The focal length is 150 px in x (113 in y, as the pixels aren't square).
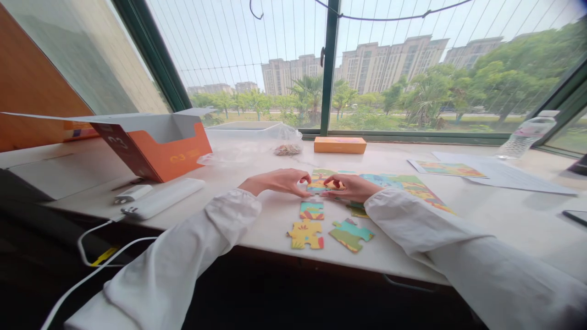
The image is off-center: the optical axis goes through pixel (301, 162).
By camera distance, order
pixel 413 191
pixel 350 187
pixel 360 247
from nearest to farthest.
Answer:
1. pixel 360 247
2. pixel 350 187
3. pixel 413 191

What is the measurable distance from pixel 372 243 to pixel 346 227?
0.049 meters

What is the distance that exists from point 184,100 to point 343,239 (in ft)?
4.002

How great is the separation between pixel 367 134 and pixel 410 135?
221mm

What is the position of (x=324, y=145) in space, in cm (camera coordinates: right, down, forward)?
(10.4, -10.1, 64.4)

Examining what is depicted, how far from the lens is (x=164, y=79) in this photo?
0.802m

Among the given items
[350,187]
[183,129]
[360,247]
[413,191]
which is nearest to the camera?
[360,247]

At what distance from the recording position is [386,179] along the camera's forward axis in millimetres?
432

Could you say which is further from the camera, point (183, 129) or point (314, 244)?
point (183, 129)

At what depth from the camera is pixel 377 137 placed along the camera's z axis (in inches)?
32.20

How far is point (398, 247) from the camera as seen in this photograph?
23.2 cm

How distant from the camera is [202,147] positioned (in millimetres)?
529

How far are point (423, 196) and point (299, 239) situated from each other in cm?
32.0

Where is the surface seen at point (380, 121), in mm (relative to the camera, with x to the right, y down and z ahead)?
(2740, -1881, 5018)

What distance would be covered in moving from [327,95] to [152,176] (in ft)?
2.602

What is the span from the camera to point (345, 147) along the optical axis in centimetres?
64.0

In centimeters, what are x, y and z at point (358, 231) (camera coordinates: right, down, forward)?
(10.2, 16.5, 26.0)

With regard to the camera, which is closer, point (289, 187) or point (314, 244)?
point (314, 244)

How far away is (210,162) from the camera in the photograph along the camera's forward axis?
1.537 feet

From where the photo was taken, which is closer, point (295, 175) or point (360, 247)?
point (360, 247)

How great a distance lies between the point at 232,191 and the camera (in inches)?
10.68

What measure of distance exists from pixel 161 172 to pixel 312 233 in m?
0.486

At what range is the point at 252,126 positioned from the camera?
710 millimetres
